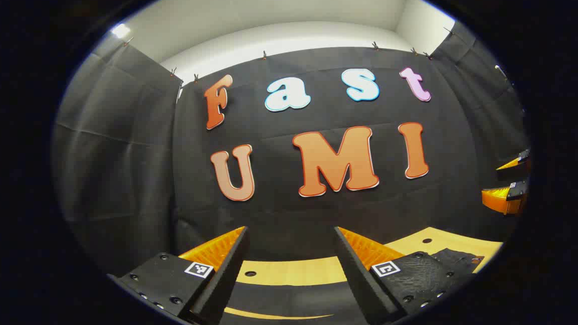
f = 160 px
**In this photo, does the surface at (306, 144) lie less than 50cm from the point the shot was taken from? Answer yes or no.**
no

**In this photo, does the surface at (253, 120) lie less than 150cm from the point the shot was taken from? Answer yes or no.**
yes

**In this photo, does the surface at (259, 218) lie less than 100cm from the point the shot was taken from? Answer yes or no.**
yes

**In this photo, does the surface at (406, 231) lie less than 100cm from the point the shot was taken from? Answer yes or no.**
yes

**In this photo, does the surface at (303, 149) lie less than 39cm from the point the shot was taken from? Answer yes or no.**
no

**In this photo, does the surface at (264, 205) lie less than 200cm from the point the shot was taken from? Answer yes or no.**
yes

